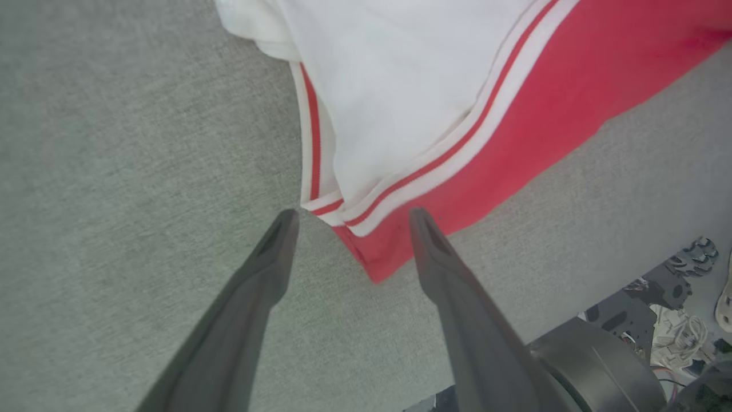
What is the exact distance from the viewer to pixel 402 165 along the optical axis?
12.5 cm

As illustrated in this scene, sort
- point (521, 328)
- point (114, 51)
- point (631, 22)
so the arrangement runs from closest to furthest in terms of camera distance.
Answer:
point (114, 51)
point (631, 22)
point (521, 328)

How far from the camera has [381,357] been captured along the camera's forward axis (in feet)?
0.519

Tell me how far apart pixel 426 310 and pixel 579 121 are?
0.131 metres

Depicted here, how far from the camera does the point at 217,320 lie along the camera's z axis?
63 millimetres

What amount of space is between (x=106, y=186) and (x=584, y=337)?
508 mm

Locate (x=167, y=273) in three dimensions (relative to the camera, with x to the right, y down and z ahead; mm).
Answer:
(-90, 35, 123)

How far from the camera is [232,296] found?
0.069m

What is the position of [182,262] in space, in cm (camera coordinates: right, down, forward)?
(-8.3, 3.0, 12.3)

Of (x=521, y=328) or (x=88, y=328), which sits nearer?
(x=88, y=328)

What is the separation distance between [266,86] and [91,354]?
0.491 feet

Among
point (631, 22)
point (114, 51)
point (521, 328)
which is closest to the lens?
point (114, 51)

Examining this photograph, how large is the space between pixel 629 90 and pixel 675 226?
0.379 feet

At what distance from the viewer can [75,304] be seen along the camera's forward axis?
11.8cm

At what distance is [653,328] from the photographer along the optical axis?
1.599 ft

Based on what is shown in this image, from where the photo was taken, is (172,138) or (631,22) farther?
(631,22)

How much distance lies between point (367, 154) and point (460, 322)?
0.077 meters

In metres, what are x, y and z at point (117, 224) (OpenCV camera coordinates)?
(-0.107, 0.012, 0.116)

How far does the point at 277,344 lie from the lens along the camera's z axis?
0.140m

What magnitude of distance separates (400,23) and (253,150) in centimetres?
8.3

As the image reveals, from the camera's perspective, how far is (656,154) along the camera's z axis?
0.168 meters

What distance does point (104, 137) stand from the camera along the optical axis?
11.1 cm
